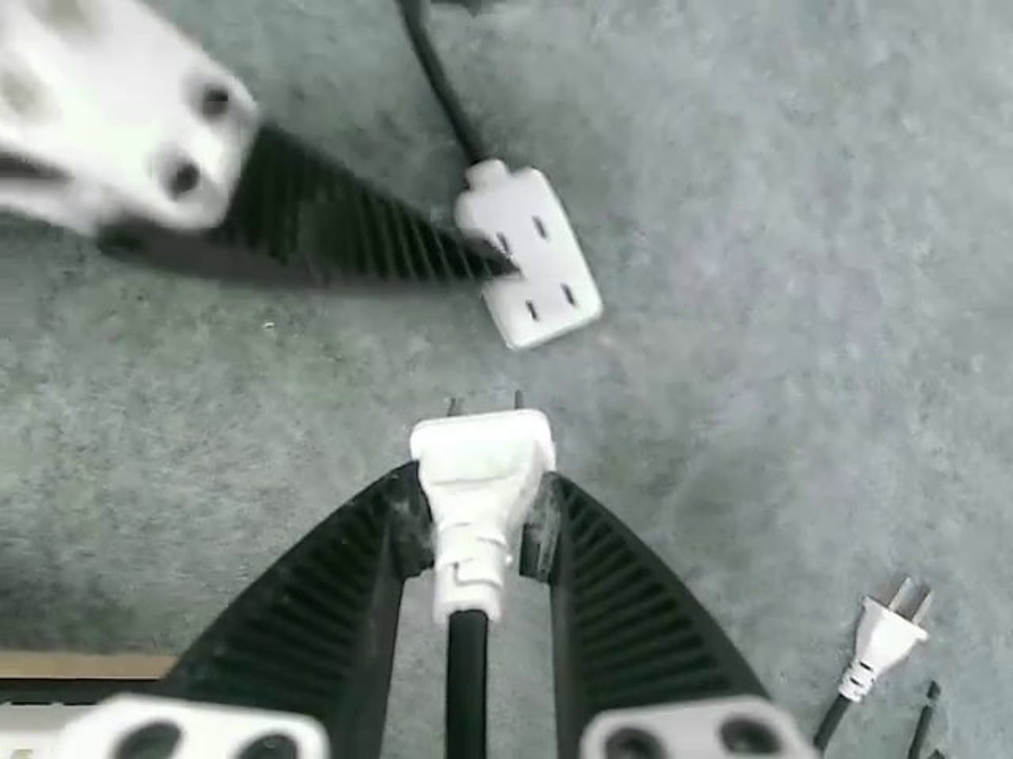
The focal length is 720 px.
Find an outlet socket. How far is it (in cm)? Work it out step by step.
Pixel: (526, 274)
Endpoints: (486, 162), (558, 336)
Size in the image = √((558 − 486)² + (336 − 162)²) = 188 px
Actual size ≈ 5.8 cm
Distance from the camera = focal length × actual size ÷ size in the image = 720 × 5.8 ÷ 188 = 22.2 cm
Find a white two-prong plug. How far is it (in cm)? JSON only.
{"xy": [480, 451], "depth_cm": 13.1}
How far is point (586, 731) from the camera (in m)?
0.078
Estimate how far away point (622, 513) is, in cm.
25.7
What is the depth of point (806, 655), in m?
0.282
